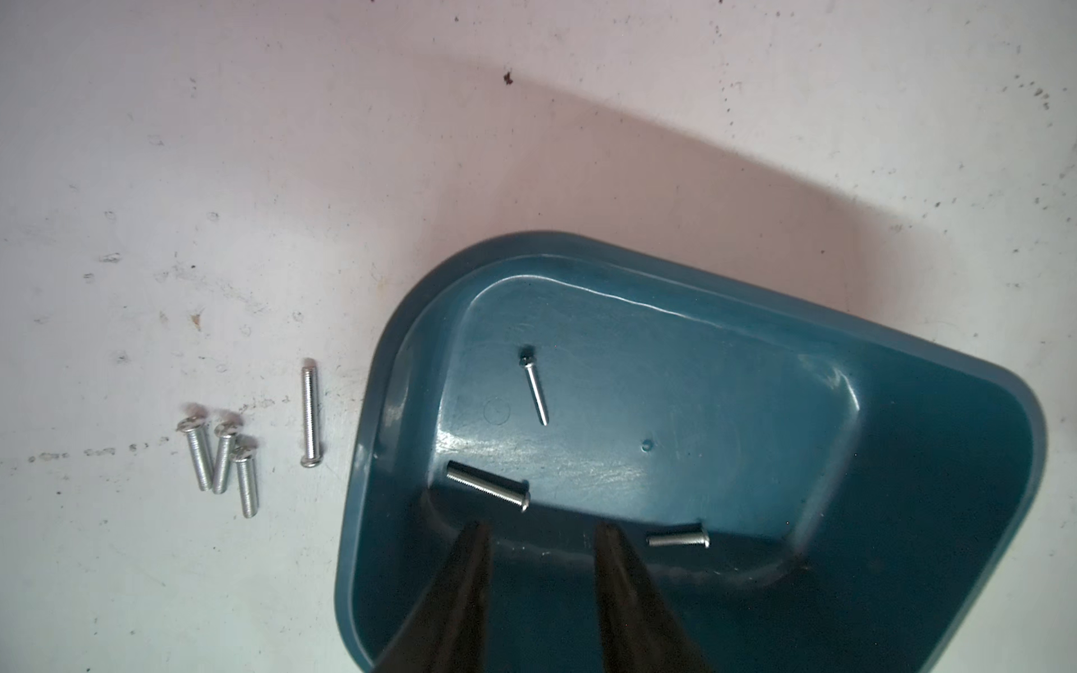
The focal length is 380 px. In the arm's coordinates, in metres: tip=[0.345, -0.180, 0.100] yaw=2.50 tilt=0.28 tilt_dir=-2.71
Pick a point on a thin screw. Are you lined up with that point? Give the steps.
Thin screw: pixel (535, 391)
Spot straight below the gripper: (515, 400)
Gap right in the image ≈ 0.010 m
Gap up in the image ≈ 0.005 m
Image right, in the arm's axes = (cos(yaw), sin(yaw)) = (cos(2.50), sin(2.50)) = (-0.801, 0.598)
Image up, in the arm's axes = (-sin(yaw), cos(yaw)) = (-0.598, -0.801)
Move = gap right × image right + gap up × image up = 0.010 × (-0.801, 0.598) + 0.005 × (-0.598, -0.801) = (-0.011, 0.002) m
Target = tip + move = (0.345, -0.180) + (-0.011, 0.002) = (0.334, -0.178) m
Distance to move = √((-0.011)² + 0.002²) = 0.011 m
Lined up (within 0.02 m)? 0.011 < 0.02, so yes
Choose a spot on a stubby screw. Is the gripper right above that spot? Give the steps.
Stubby screw: pixel (489, 489)
Spot straight below the gripper: (515, 400)
Gap right in the image ≈ -0.013 m
Gap up in the image ≈ -0.044 m
Image right, in the arm's axes = (cos(yaw), sin(yaw)) = (cos(2.50), sin(2.50)) = (-0.801, 0.598)
Image up, in the arm's axes = (-sin(yaw), cos(yaw)) = (-0.598, -0.801)
Move = gap right × image right + gap up × image up = -0.013 × (-0.801, 0.598) + (-0.044) × (-0.598, -0.801) = (0.037, 0.027) m
Target = tip + move = (0.345, -0.180) + (0.037, 0.027) = (0.382, -0.153) m
Distance to move = √(0.037² + 0.027²) = 0.046 m
Lined up (within 0.02 m)? 0.046 ≥ 0.02, so no
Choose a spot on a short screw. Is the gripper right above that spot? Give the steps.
Short screw: pixel (679, 539)
Spot straight below the gripper: (515, 400)
Gap right in the image ≈ 0.088 m
Gap up in the image ≈ -0.079 m
Image right, in the arm's axes = (cos(yaw), sin(yaw)) = (cos(2.50), sin(2.50)) = (-0.801, 0.598)
Image up, in the arm's axes = (-sin(yaw), cos(yaw)) = (-0.598, -0.801)
Move = gap right × image right + gap up × image up = 0.088 × (-0.801, 0.598) + (-0.079) × (-0.598, -0.801) = (-0.023, 0.116) m
Target = tip + move = (0.345, -0.180) + (-0.023, 0.116) = (0.322, -0.064) m
Distance to move = √((-0.023)² + 0.116²) = 0.118 m
Lined up (within 0.02 m)? 0.118 ≥ 0.02, so no
